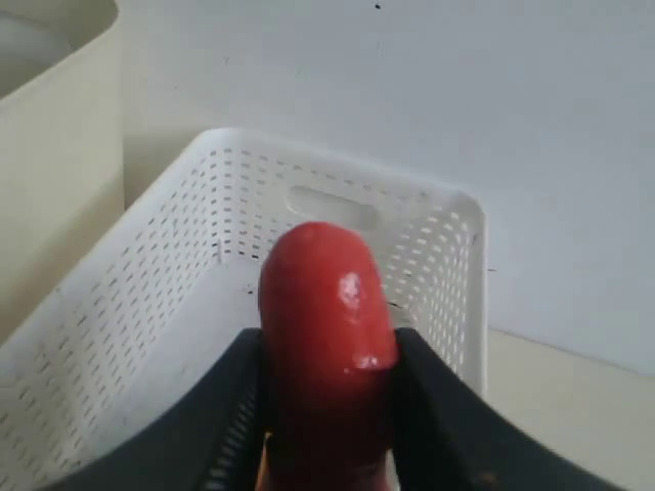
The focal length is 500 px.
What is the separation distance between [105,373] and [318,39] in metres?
0.17

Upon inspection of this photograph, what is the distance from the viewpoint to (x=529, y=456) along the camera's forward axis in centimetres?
6.5

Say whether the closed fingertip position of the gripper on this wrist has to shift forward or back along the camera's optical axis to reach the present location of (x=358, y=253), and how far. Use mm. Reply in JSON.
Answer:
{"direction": "back", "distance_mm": 21}

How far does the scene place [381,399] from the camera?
86 mm

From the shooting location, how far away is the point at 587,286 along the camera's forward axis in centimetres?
27.1

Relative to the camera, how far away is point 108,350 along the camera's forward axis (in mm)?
209

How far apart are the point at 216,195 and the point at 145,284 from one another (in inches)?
2.68

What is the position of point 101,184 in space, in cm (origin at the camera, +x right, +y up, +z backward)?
(-10.5, 1.9, -23.8)

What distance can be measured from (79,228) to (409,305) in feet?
0.57

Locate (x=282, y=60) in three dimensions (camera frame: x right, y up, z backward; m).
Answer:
(-0.020, 0.076, -0.234)

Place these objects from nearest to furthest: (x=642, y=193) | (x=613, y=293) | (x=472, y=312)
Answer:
1. (x=472, y=312)
2. (x=642, y=193)
3. (x=613, y=293)

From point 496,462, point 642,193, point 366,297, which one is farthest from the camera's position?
point 642,193

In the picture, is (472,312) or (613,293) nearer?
(472,312)

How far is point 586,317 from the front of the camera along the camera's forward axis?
28.5 centimetres

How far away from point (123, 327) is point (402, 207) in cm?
14.2

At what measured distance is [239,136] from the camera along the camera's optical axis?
0.846ft

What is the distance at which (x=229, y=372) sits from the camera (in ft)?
0.30

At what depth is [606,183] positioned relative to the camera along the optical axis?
0.23 meters

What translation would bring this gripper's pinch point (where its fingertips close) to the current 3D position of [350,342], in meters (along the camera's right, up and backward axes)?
(0.005, 0.011, 0.028)

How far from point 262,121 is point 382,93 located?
64 millimetres

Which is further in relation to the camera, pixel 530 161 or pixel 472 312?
pixel 530 161

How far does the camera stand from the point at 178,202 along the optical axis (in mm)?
236

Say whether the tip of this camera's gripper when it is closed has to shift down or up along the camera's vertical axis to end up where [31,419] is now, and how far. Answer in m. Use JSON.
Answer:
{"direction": "down", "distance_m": 0.032}

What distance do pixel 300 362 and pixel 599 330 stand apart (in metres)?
0.25

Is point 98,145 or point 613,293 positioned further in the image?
point 613,293

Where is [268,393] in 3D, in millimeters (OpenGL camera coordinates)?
(-10, -29, -89)

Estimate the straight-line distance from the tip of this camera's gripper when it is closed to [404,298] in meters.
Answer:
0.17
